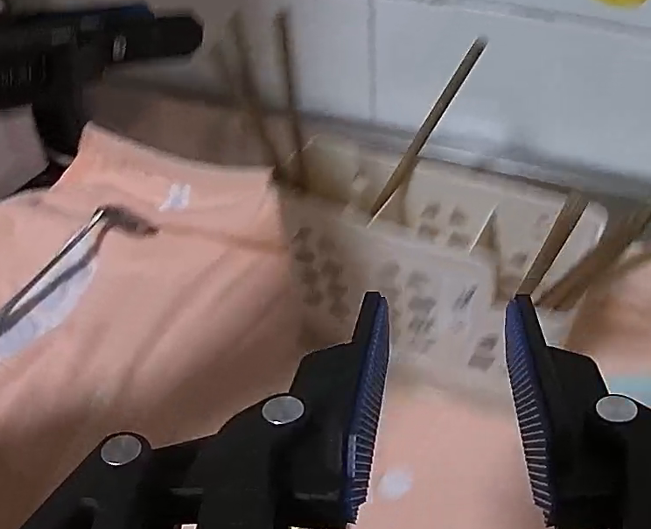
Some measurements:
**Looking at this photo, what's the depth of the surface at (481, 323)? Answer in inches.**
11.7 in

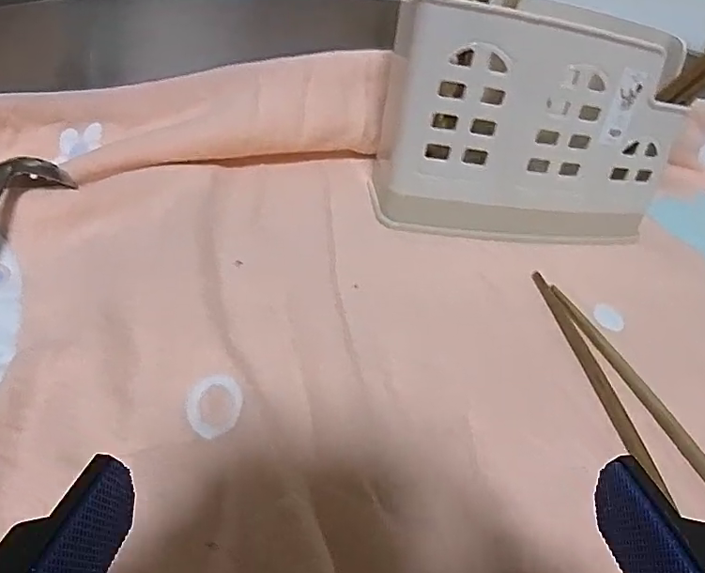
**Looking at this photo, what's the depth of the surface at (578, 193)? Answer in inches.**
13.5 in

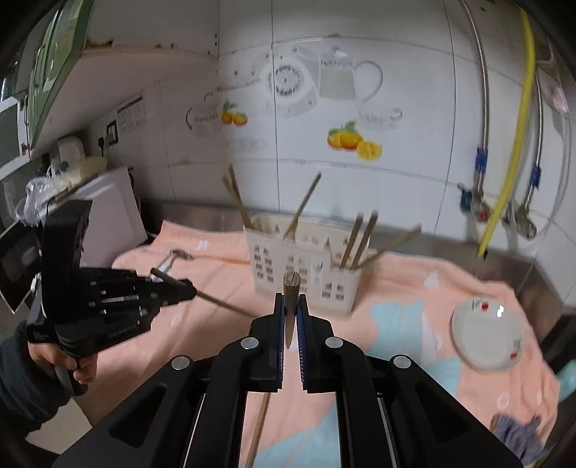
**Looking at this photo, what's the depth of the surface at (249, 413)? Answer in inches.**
9.0 in

